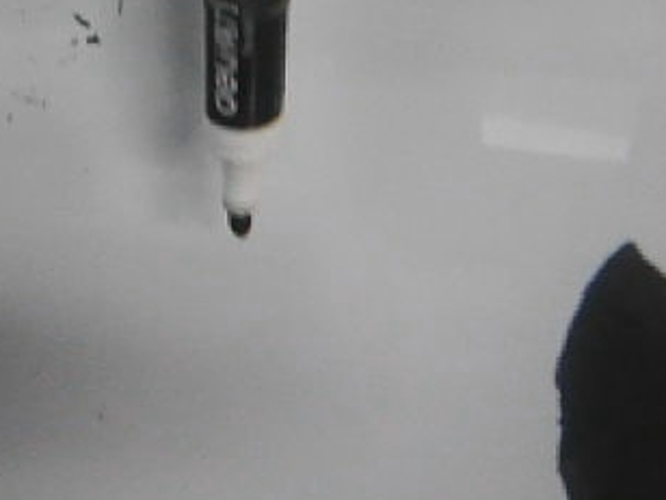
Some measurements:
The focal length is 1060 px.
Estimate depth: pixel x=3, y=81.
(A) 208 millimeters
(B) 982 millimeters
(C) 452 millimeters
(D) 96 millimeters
(A) 208 millimeters
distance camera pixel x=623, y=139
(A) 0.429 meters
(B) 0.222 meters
(B) 0.222 meters
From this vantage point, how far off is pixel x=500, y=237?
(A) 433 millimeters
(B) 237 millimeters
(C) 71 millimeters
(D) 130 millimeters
(B) 237 millimeters
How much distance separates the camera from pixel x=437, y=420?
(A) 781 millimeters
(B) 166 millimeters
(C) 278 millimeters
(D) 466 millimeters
(C) 278 millimeters
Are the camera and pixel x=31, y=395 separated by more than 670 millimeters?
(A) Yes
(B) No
(B) No
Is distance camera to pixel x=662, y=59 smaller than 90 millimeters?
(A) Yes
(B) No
(B) No
